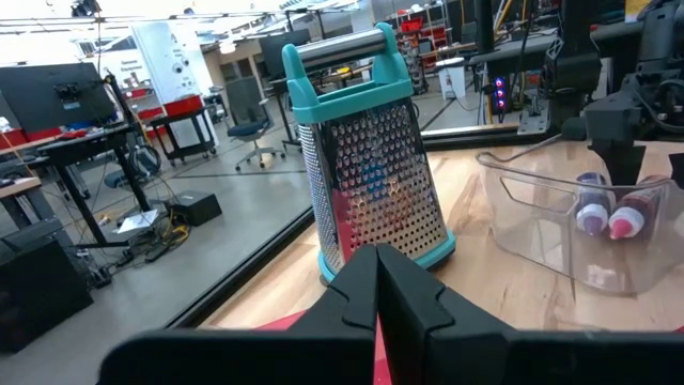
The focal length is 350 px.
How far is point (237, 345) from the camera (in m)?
0.035
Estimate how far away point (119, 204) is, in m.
3.654
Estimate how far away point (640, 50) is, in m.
0.340
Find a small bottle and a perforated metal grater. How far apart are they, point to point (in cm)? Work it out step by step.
Small bottle: pixel (633, 215), depth: about 26.5 cm
Perforated metal grater: pixel (374, 196), depth: about 33.3 cm
Difference in the image plane: about 19.6 cm
Depth difference = 33.3 - 26.5 = 6.8 cm
Total distance = sqrt(difference in the image plane^2 + depth difference^2) = sqrt(19.6^2 + 6.8^2) = 20.7 cm
